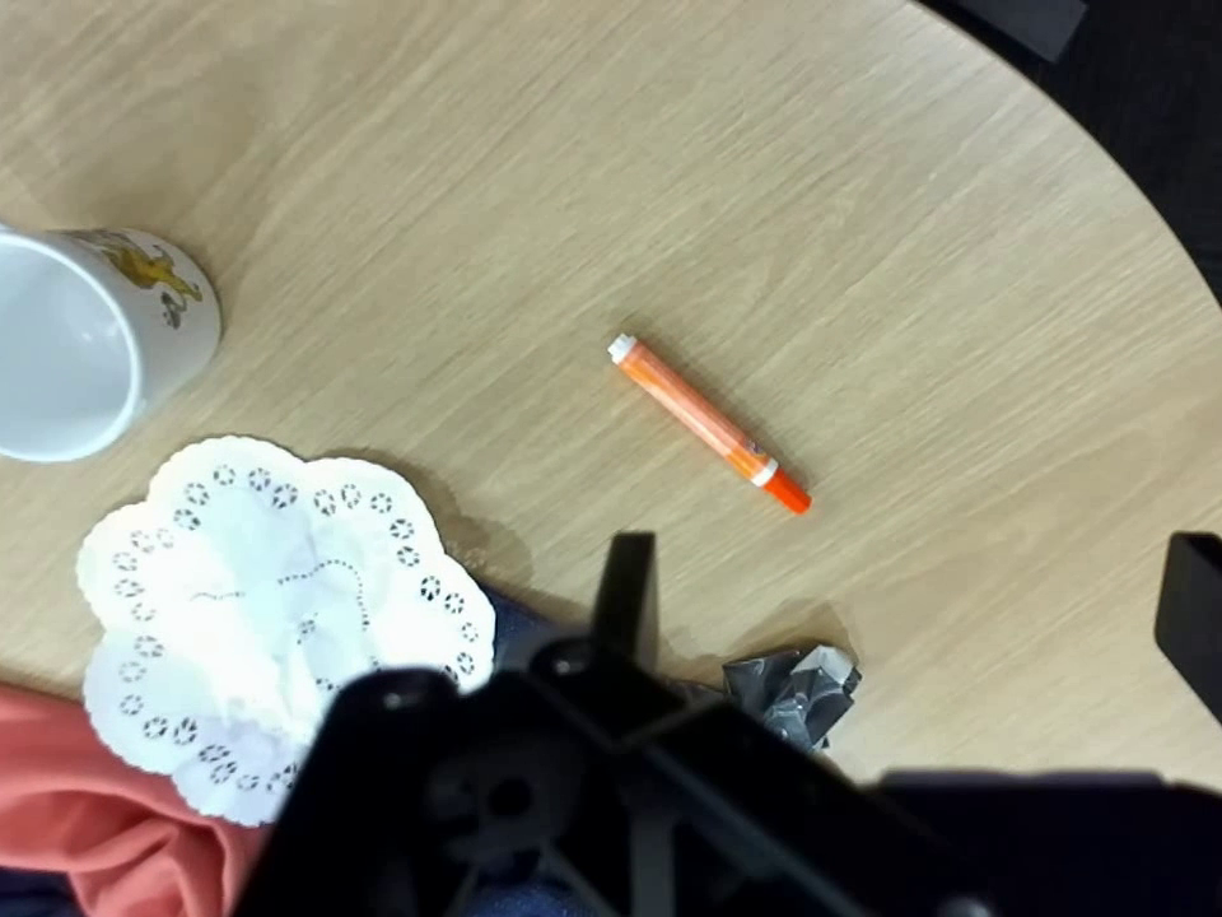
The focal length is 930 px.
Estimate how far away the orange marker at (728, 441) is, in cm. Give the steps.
Actual size ~ 13.2 cm
Edge pixels: (615, 341), (806, 510)
Size in pixels = sqrt((806 - 615)**2 + (510 - 341)**2) = 255 px
Depth = focal length * actual size / size in pixels = 930 * 13.2 / 255 = 48.1 cm
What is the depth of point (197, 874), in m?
0.51
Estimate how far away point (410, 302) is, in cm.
46.1
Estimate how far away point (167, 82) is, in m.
0.42
